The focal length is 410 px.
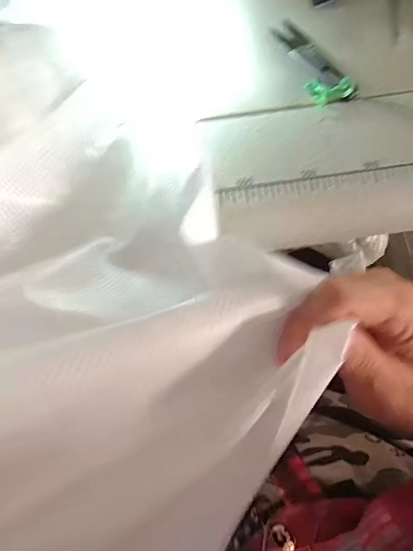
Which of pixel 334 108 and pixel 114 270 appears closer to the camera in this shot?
pixel 114 270

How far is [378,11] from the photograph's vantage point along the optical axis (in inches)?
13.91

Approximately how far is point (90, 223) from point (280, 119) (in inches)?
6.85

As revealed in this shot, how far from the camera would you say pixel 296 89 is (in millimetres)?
338

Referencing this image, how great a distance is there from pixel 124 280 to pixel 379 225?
20.6 centimetres

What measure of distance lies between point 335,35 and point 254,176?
0.15 m

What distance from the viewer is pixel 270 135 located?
327mm

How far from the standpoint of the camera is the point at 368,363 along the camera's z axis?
0.18m

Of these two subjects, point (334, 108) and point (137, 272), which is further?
point (334, 108)

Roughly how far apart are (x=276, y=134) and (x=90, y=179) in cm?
15.2

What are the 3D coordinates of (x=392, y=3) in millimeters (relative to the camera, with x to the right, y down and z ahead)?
(161, -235, 354)

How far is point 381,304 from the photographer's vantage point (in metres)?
0.18

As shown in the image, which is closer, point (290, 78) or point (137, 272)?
point (137, 272)

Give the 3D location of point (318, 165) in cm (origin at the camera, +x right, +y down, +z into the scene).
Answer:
(8.7, -8.6, 31.9)

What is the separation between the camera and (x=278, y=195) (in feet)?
1.03

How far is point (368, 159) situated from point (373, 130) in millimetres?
28

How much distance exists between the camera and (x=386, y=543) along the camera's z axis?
0.22m

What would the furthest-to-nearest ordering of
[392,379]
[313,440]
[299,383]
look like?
[313,440]
[392,379]
[299,383]

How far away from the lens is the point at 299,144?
325mm

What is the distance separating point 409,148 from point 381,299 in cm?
19.5

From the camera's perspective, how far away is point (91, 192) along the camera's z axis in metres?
0.27

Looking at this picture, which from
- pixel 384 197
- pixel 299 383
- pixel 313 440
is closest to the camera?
pixel 299 383

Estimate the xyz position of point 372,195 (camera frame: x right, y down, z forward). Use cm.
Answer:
(12.8, -6.2, 31.5)
